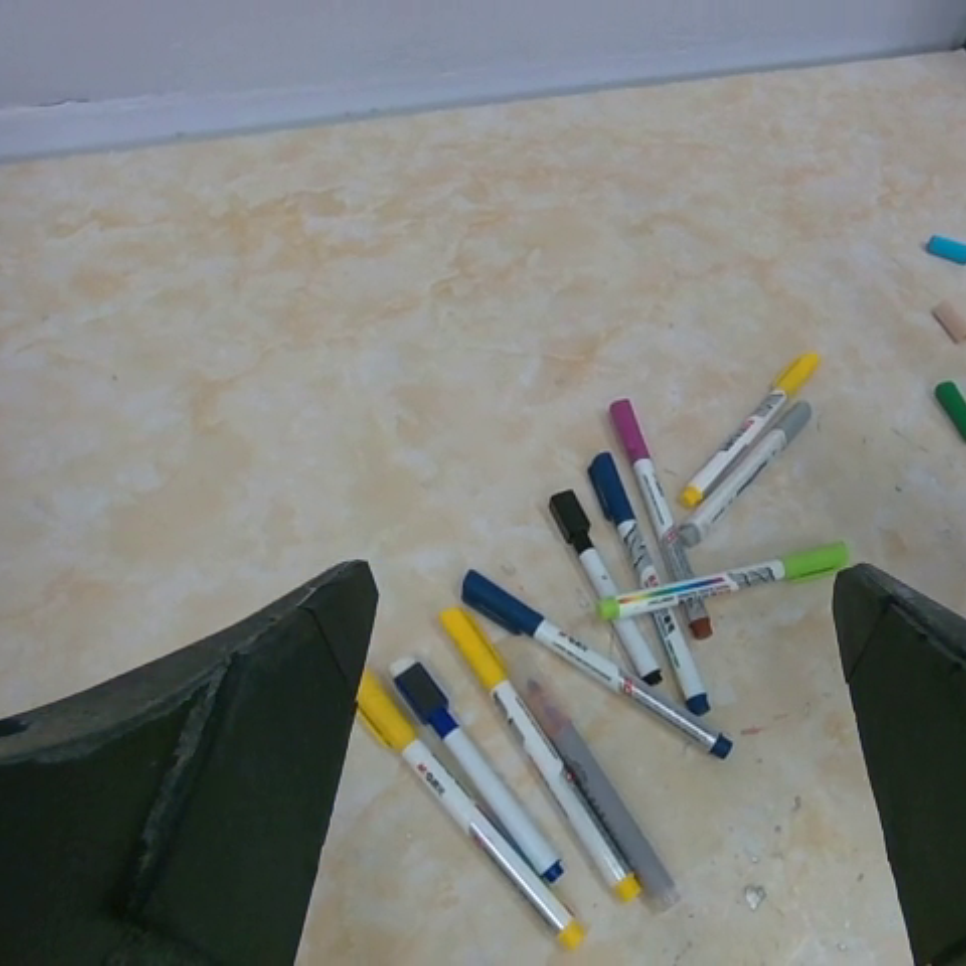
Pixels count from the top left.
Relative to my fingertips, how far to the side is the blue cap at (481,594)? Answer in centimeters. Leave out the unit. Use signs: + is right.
-5.7
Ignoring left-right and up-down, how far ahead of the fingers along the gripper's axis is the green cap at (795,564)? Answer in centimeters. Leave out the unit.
14.1
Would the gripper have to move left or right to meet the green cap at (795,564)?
right
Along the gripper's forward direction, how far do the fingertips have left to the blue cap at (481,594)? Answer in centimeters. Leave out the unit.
11.0
